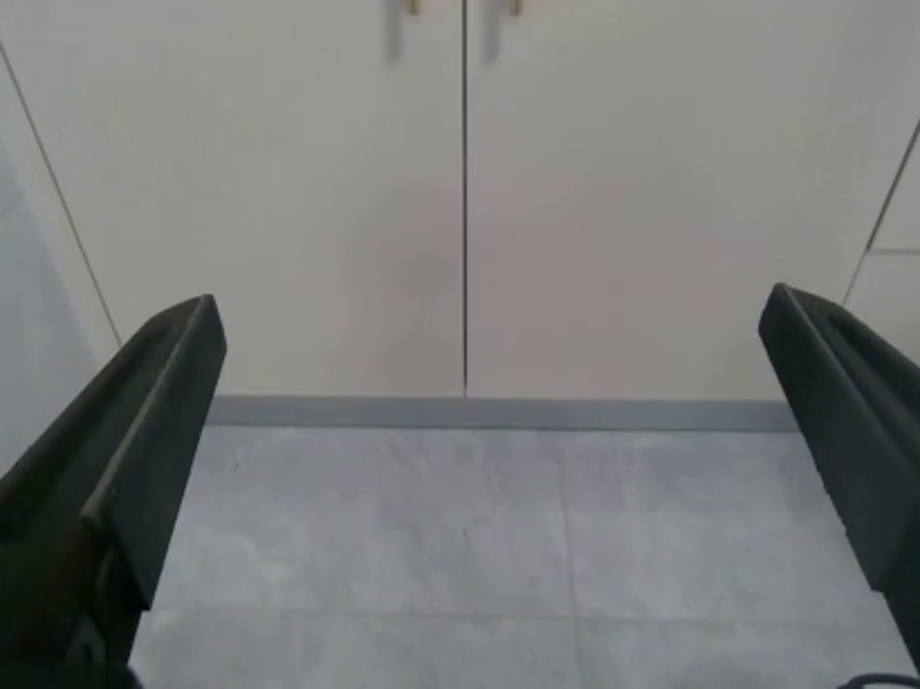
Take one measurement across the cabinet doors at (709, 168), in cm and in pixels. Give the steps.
True size ~ 41.1 cm
Opposite edges: (470, 168), (896, 168)
Size in the image = 896 - 470 = 426 px
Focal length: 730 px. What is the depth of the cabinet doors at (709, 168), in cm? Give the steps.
Depth = focal length * true size / size in the image = 730 * 41.1 / 426 = 70.4 cm
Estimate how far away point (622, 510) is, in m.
0.930
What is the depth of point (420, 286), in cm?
81.2
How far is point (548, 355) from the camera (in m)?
0.878
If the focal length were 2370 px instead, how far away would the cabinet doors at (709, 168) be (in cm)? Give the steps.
Depth = focal length * true size / size in the image = 2370 * 41.1 / 426 = 228.7 cm
